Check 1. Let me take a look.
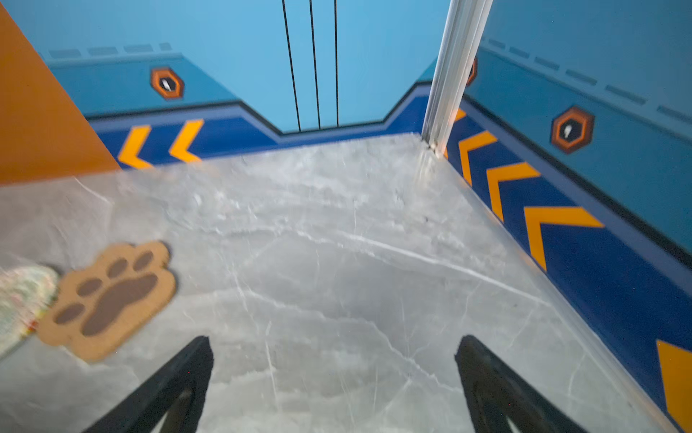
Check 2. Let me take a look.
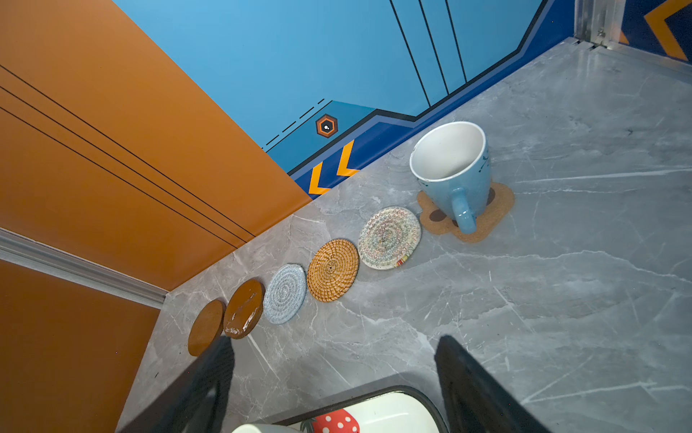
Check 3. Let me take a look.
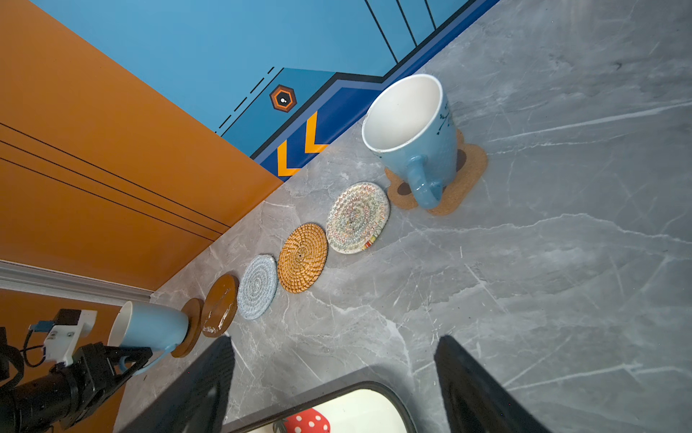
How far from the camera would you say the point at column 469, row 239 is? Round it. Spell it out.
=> twenty-five centimetres
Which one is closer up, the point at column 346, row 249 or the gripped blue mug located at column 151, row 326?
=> the point at column 346, row 249
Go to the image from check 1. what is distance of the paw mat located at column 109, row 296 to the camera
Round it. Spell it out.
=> twenty-five centimetres
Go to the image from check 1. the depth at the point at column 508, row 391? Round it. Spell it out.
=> seven centimetres
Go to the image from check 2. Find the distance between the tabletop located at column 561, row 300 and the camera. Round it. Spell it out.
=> twenty-four centimetres
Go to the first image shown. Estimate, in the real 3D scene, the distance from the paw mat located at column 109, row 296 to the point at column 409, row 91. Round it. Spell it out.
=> fifty-one centimetres
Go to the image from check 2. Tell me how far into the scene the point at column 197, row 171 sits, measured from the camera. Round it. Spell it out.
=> fifty-two centimetres
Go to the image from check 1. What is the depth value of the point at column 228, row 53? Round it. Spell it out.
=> thirty-six centimetres
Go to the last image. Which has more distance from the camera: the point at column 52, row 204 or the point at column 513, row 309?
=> the point at column 52, row 204
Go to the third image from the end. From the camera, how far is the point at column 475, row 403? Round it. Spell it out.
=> eight centimetres
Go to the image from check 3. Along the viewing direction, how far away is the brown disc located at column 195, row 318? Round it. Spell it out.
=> fifty centimetres
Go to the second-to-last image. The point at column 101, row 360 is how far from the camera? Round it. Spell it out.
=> sixty-one centimetres
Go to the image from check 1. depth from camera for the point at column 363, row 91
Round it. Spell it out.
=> forty-three centimetres
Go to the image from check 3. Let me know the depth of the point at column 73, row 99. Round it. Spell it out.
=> thirty-seven centimetres
